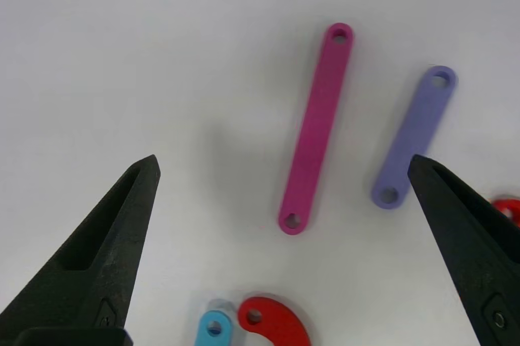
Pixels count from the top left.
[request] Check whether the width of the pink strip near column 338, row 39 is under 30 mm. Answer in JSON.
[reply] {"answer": true}
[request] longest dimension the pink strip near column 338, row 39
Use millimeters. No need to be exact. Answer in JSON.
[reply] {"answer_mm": 128}
